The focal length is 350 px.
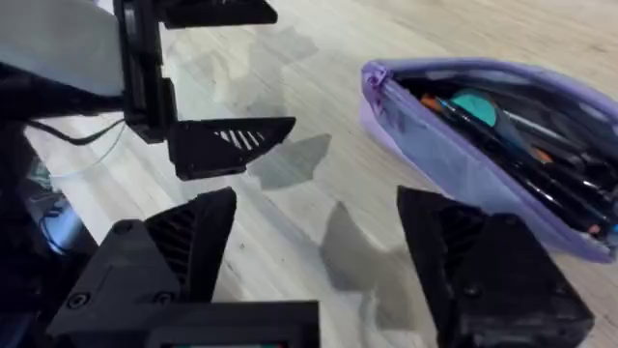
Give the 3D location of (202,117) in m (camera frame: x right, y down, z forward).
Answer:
(-0.142, -0.066, 0.452)

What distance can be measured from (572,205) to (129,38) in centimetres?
33.2

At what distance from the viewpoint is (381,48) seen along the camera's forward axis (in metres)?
0.363

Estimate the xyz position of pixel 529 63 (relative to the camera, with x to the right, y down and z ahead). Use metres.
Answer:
(0.187, -0.091, 0.304)

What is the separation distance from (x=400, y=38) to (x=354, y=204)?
17.4 cm

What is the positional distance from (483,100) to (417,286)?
0.555 ft

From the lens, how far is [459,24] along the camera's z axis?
1.096 feet

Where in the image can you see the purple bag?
(483,145)

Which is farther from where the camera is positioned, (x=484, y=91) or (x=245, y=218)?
(x=245, y=218)

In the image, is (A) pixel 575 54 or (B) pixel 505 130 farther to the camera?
(A) pixel 575 54

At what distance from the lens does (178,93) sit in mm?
476

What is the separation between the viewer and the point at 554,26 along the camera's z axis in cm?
30.0

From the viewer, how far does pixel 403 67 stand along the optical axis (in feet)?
0.826

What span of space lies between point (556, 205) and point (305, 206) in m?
0.219

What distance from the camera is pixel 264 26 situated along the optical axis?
1.417 feet

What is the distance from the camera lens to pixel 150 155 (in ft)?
1.579

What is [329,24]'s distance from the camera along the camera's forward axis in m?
0.393

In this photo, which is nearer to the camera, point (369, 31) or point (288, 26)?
point (369, 31)
